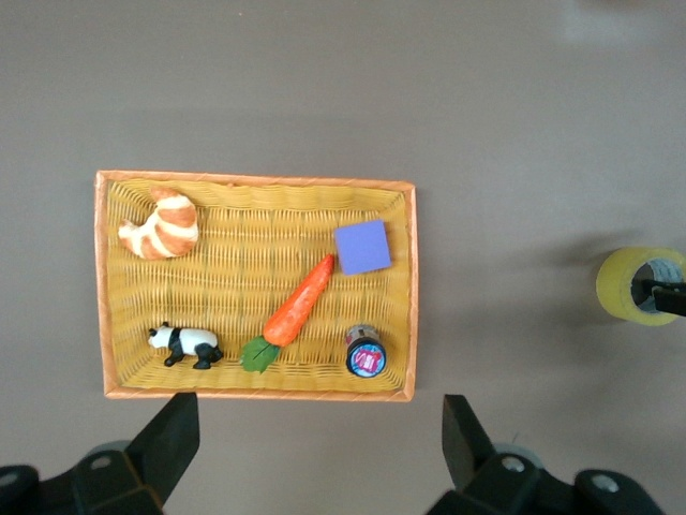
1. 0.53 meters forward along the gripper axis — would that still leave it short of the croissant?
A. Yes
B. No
B
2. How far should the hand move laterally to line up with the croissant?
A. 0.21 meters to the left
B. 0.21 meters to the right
A
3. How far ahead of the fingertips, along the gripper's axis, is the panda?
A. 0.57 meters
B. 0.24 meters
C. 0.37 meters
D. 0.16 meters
C
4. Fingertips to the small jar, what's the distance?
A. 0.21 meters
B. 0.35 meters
B
